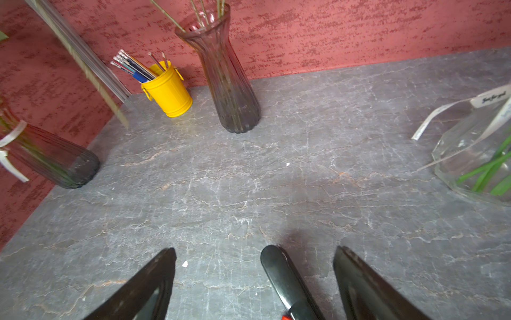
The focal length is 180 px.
The approach-axis offset between the TCP and the dark flared vase at x=237, y=104 is 313 millimeters.
The left/right gap between the gripper fingers and the dark flared vase at x=237, y=104 measures 35 millimeters to the left.
For pointing at the dark flared vase at x=237, y=104, the required shift in the wrist image is up.
